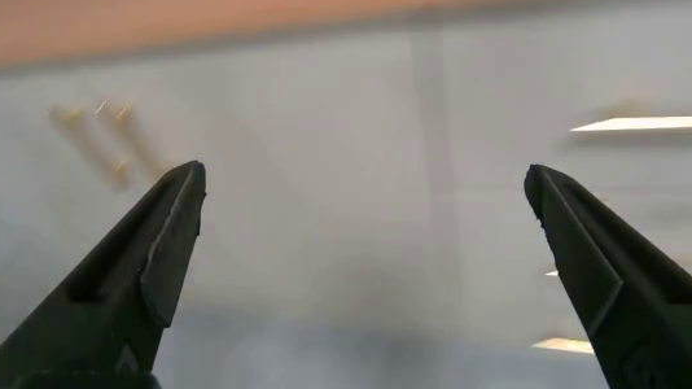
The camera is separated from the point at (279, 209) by 0.59 m.
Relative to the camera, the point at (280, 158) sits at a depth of 0.50 m.
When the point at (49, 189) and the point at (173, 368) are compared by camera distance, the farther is the point at (173, 368).
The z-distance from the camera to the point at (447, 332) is 0.78 m.
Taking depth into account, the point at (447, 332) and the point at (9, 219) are 0.88 m apart.
